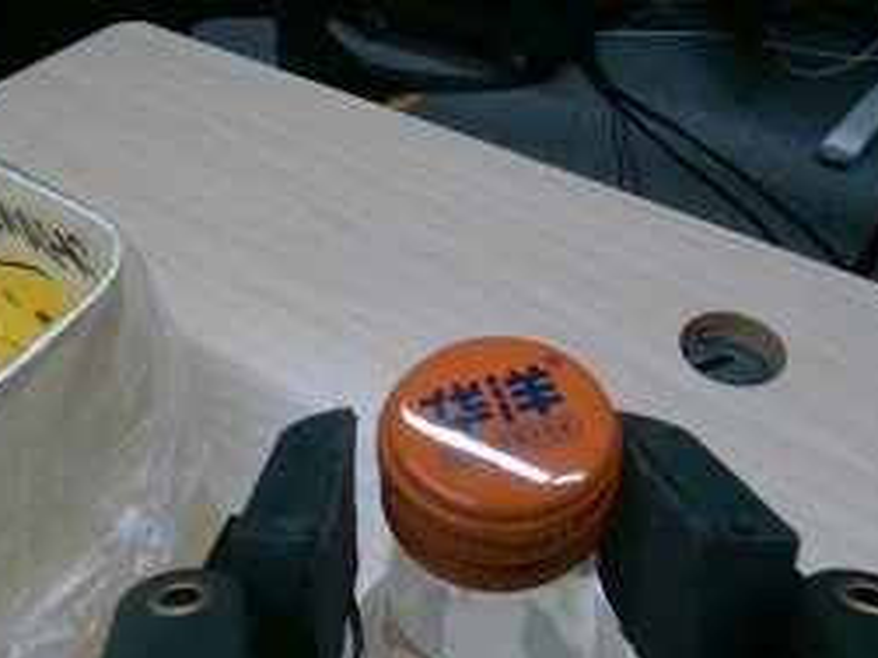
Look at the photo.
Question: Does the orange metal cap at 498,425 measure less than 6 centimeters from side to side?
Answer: Yes

